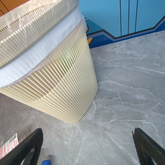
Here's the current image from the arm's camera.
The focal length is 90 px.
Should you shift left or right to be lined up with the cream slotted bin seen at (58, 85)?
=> left
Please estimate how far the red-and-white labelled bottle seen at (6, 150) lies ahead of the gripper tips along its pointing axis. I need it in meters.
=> approx. 0.115 m
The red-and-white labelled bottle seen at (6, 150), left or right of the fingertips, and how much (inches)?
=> left: 10.5 in
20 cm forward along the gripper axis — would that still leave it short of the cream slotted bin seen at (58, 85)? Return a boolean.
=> false
